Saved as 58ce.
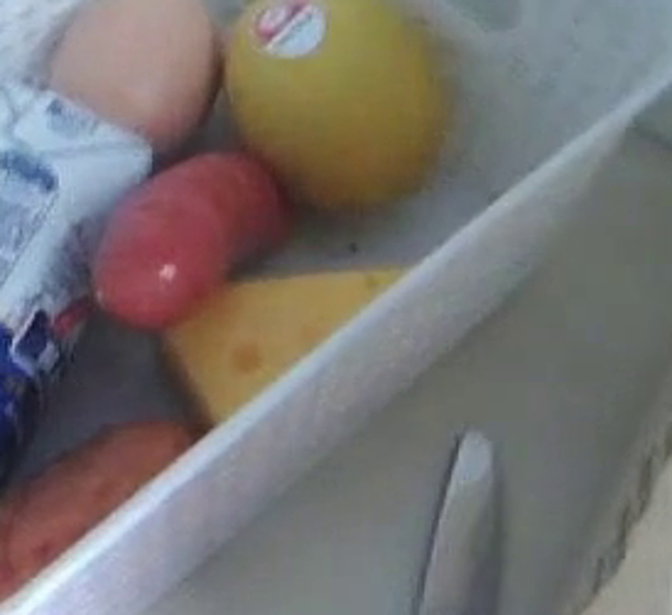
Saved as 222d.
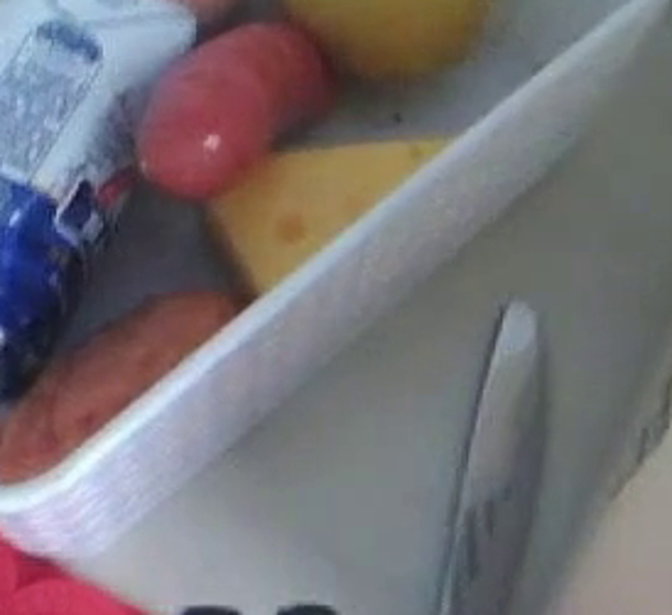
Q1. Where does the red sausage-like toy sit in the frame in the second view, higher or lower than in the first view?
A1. higher

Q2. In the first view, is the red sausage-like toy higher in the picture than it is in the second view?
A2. no

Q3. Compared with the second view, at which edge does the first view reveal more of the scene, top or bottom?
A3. top

